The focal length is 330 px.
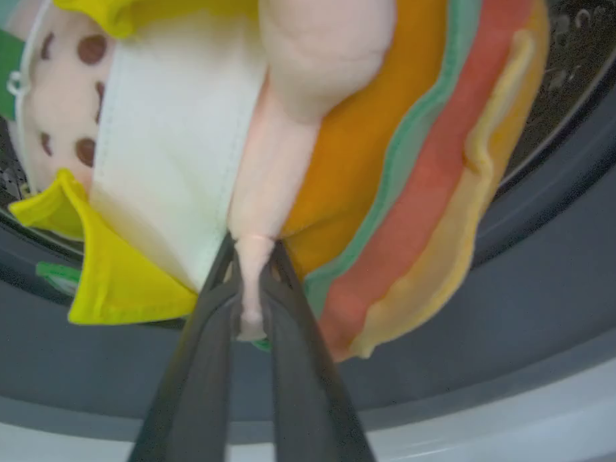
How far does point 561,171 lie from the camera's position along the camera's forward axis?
15.7 centimetres

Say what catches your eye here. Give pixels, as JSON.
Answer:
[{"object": "hamburger plush toy", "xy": [409, 163]}]

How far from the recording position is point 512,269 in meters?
0.161

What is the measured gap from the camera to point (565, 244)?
0.485 feet

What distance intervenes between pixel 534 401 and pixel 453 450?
0.061 metres

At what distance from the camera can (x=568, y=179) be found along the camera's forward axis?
153mm

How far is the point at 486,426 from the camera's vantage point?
19.6 centimetres

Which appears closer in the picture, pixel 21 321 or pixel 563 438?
pixel 21 321

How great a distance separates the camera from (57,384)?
0.124 metres

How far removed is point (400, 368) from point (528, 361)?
5.0cm

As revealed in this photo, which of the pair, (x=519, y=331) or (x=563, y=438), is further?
(x=563, y=438)

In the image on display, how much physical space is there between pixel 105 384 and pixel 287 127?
0.457ft

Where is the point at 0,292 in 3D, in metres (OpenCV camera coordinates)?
(-0.140, 0.029, 0.129)

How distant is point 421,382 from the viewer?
0.503 feet

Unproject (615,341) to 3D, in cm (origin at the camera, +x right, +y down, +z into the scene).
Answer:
(10.9, 3.9, 12.8)

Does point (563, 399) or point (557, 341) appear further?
point (563, 399)

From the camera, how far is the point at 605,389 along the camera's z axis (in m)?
0.174

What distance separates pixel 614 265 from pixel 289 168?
12.7 cm
